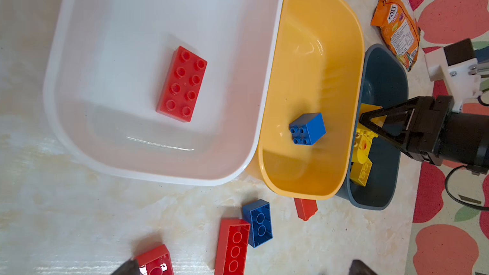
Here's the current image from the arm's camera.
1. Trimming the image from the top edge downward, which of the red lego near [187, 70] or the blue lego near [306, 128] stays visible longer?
the blue lego
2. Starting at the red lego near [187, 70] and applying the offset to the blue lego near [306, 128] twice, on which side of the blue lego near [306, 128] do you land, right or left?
right
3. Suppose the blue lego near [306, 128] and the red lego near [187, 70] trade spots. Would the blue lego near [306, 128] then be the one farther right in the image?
no
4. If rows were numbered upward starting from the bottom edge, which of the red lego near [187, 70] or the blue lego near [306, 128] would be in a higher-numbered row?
the red lego
